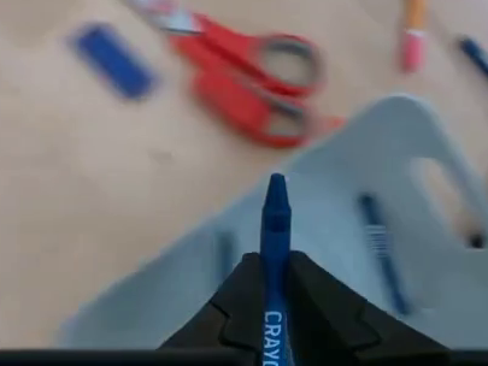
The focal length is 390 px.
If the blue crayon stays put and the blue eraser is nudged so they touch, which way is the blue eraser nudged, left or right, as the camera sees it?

Right.

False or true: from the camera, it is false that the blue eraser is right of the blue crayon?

True.

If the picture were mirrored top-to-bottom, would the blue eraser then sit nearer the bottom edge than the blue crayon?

Yes.

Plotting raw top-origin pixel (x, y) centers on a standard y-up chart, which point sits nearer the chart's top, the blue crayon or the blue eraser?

The blue crayon.

